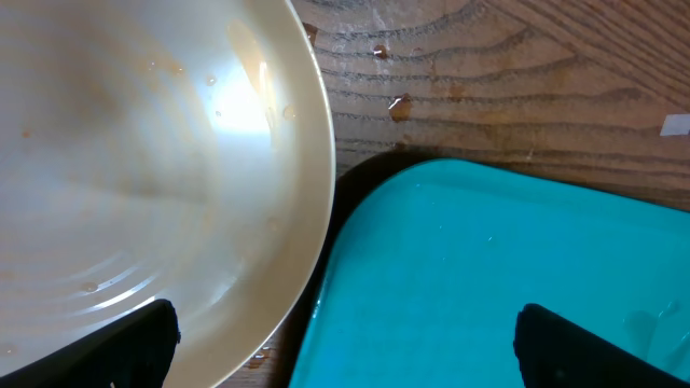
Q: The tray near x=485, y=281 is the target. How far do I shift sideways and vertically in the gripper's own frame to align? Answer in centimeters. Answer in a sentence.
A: Shift 7.9 centimetres right and 5.8 centimetres down.
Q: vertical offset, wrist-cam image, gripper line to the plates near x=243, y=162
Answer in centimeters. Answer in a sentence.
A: Go 2.5 centimetres up.
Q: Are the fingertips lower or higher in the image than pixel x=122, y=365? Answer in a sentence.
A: The fingertips are higher in the image.
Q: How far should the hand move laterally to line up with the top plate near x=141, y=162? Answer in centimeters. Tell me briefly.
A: Around 7.2 centimetres left.
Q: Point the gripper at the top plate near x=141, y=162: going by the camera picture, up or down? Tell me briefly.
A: Up, as the camera sees it.
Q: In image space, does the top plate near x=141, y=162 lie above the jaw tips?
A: Yes.
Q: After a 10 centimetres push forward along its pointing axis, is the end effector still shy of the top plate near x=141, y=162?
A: No
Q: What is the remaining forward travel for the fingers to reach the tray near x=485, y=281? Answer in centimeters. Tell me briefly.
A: Around 8.4 centimetres to go.
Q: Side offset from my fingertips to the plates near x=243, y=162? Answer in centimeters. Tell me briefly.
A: 3.8 centimetres left, more or less.
